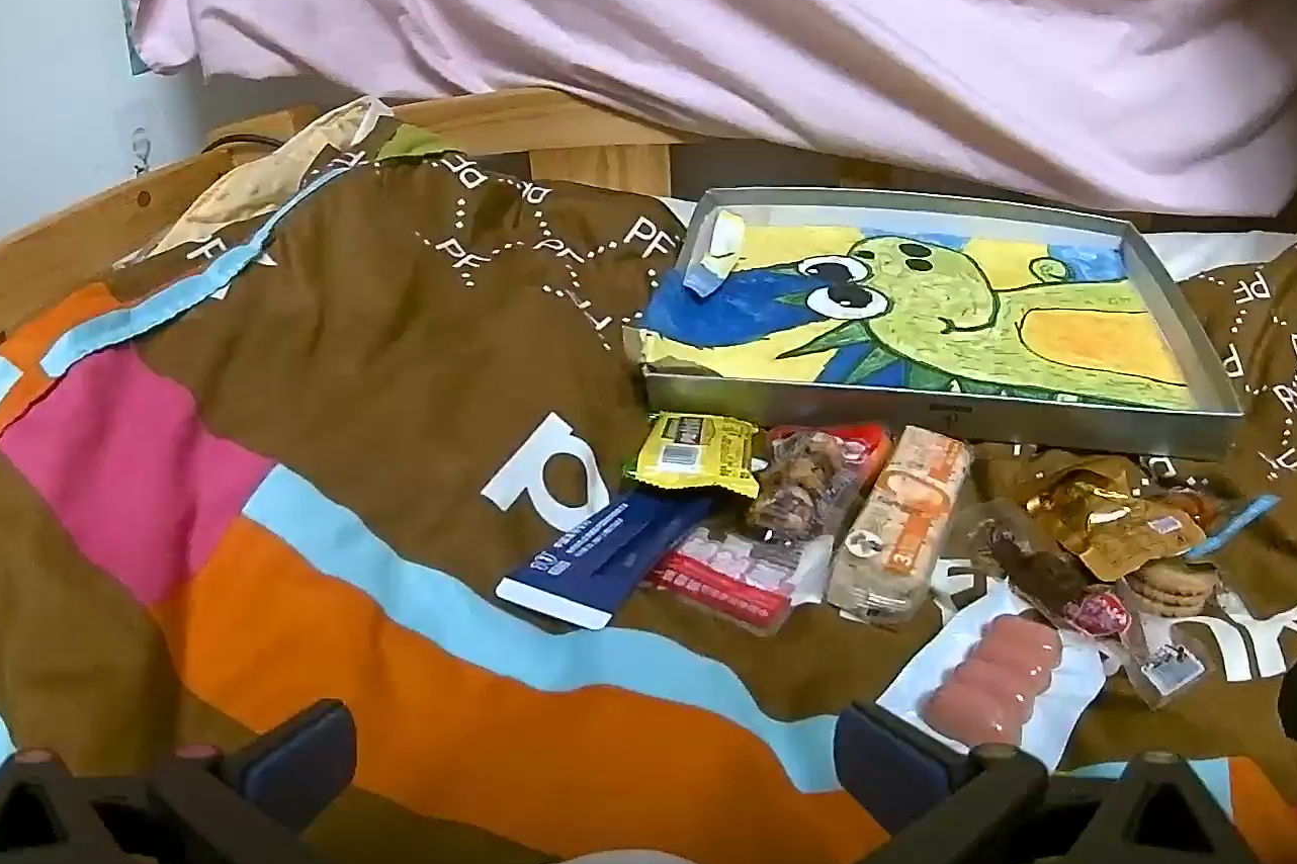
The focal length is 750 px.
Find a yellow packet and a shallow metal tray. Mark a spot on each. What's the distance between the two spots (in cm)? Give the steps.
Yellow packet: pixel (696, 451), depth ≈ 33.5 cm
Shallow metal tray: pixel (1206, 348), depth ≈ 34.0 cm
Difference in the image plane ≈ 34.1 cm
Depth difference = 34.0 - 33.5 = 0.5 cm
Total distance = √(difference in the image plane² + depth difference²) = √(34.1² + 0.5²) = 34.1 cm
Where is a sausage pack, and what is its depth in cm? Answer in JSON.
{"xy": [993, 683], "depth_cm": 22.5}
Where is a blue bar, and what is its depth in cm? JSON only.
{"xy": [601, 557], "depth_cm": 28.6}
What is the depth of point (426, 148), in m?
0.469
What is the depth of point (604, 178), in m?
0.585
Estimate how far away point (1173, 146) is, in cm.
44.0
